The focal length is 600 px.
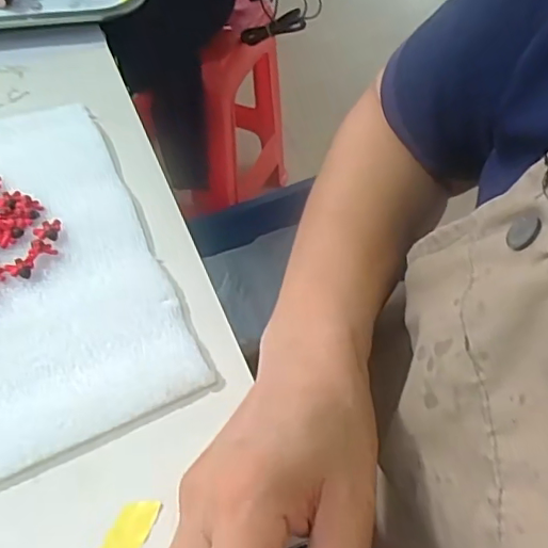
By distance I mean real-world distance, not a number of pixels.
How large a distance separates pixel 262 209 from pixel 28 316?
818 mm

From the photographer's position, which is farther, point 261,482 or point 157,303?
point 157,303

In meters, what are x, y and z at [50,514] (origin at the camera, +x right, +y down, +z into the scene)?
(-0.097, 0.104, 0.263)

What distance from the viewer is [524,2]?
229 millimetres

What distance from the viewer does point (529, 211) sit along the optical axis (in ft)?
0.64

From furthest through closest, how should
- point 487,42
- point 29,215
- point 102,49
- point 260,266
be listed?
point 260,266 > point 102,49 > point 29,215 > point 487,42

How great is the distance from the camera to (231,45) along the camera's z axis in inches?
42.95

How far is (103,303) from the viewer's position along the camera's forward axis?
1.061ft

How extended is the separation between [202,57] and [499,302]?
913 mm

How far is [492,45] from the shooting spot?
25.1 centimetres

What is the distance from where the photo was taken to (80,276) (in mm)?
334

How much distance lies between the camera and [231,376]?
304mm

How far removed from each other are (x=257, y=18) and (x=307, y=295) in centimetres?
98.1

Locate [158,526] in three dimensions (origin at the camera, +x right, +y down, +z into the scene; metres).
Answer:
(-0.049, 0.108, 0.258)

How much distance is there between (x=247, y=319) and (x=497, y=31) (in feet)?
3.02

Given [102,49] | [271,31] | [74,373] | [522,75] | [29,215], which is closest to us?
[522,75]

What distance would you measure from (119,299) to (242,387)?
0.08 metres

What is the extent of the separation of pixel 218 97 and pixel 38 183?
72.9cm

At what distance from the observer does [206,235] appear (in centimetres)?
112.3

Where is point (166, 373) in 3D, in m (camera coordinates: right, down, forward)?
(-0.053, 0.049, 0.298)

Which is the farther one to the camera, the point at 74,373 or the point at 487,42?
the point at 74,373

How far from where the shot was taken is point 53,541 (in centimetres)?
25.8
